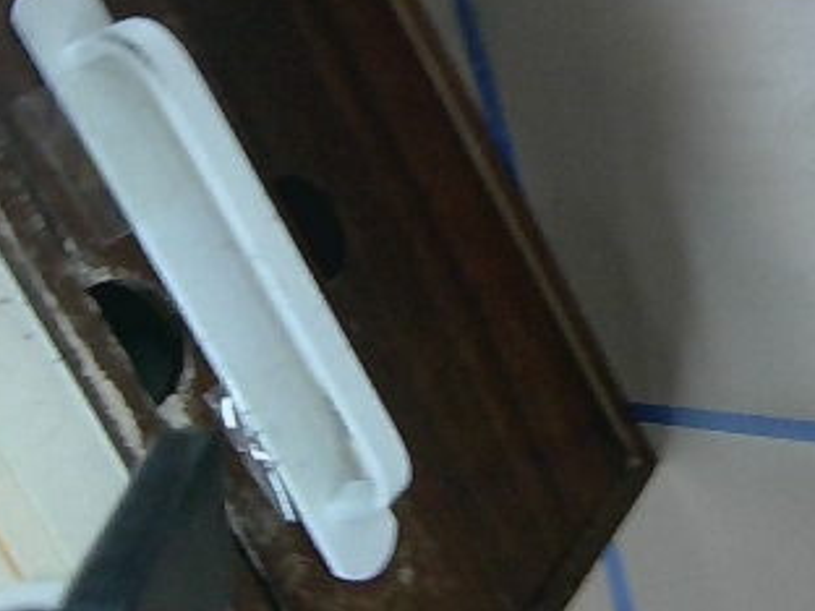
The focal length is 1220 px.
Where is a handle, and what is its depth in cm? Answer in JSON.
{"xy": [142, 108], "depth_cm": 34.6}
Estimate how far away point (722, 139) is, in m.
0.447
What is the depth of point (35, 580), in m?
0.312
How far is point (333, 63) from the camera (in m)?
0.440
